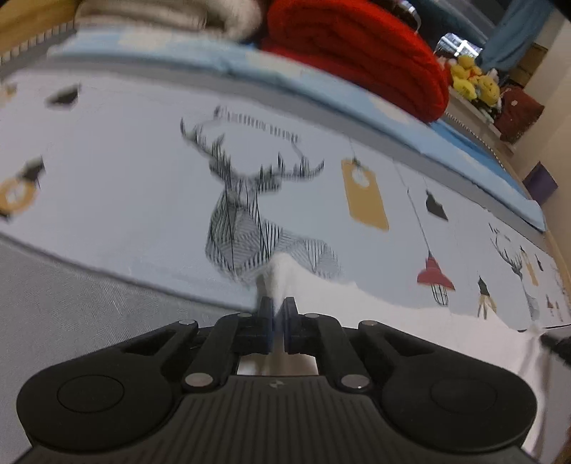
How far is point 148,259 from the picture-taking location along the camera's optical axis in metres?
0.187

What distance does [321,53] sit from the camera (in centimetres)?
54.2

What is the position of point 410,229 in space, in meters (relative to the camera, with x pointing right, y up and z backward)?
(0.179, 0.013, -0.330)

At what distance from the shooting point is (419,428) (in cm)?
4.0

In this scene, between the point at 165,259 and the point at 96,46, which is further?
the point at 96,46

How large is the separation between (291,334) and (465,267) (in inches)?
14.38

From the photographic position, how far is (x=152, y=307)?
168mm

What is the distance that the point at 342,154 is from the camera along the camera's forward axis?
37.6 centimetres

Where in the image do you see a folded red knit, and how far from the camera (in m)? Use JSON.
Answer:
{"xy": [357, 53], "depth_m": 0.522}

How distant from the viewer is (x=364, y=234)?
0.948 ft

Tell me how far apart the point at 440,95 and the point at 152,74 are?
2.343ft

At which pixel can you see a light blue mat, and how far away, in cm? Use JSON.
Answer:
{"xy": [445, 142], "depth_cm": 62.0}

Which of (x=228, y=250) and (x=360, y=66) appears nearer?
(x=228, y=250)

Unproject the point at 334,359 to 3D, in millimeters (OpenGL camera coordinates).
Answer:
(16, -35, -71)

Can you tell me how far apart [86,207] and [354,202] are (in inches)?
11.48

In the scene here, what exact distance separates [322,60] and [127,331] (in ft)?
2.236

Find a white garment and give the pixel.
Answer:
(392,321)

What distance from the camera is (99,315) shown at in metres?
0.149

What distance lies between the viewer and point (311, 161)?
33.3 centimetres

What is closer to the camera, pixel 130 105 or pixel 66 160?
pixel 66 160
